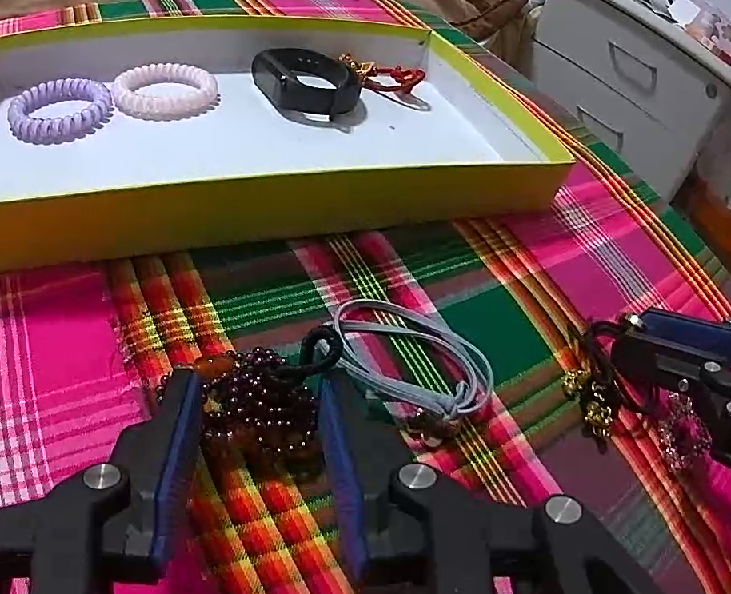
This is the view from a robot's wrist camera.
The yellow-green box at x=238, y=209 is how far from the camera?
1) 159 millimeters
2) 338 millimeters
1)
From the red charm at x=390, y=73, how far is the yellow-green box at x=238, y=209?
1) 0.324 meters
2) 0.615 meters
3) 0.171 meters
3)
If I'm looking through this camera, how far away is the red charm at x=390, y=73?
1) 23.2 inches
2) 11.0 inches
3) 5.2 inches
2)
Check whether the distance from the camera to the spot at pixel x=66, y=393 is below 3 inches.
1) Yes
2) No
2)
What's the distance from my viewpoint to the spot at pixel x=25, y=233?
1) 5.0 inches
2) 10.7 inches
1)
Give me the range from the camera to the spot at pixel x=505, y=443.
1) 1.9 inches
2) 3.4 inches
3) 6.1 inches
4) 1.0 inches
3)
